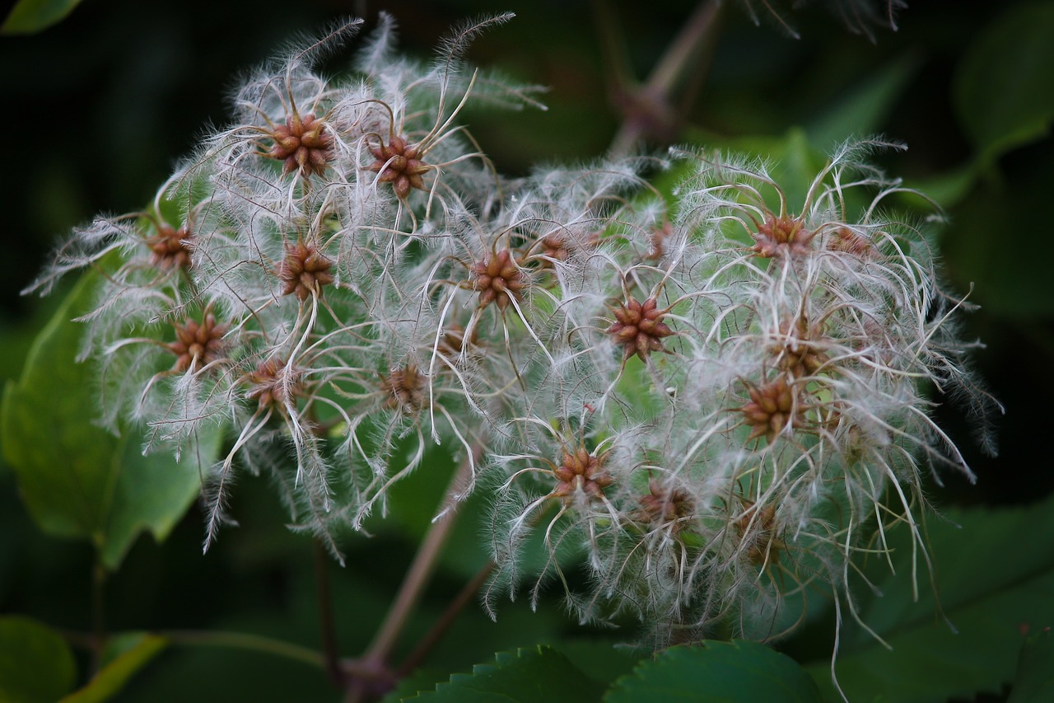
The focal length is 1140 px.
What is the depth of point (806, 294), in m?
0.133
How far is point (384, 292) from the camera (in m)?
0.139
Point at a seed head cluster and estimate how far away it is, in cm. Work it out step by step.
Position in the image: (537, 339)
Edges: (75, 237), (954, 447)
Size in pixels = sqrt((954 - 75)^2 + (447 - 237)^2) = 904 px
Actual size: about 11.2 cm
Depth = focal length * actual size / size in pixels = 1140 * 11.2 / 904 = 14.1 cm
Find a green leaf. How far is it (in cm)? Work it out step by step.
Position in the image: (520, 681)
Edges: (412, 698), (602, 685)
Size in pixels = sqrt((602 - 412)^2 + (698 - 685)^2) = 190 px
Actual size: about 2.3 cm
Depth = focal length * actual size / size in pixels = 1140 * 2.3 / 190 = 13.8 cm
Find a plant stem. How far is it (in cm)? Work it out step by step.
Position in the image: (420, 567)
Edges: (375, 662), (478, 447)
Size in pixels = sqrt((478 - 375)^2 + (662 - 447)^2) = 238 px
Actual size: about 3.7 cm
Depth = focal length * actual size / size in pixels = 1140 * 3.7 / 238 = 17.7 cm
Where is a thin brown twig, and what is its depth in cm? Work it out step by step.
Position in the image: (327, 617)
Edges: (316, 541), (336, 685)
Size in pixels = sqrt((336 - 316)^2 + (685 - 541)^2) = 145 px
Actual size: about 2.1 cm
Depth = focal length * actual size / size in pixels = 1140 * 2.1 / 145 = 16.5 cm
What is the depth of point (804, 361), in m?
0.132
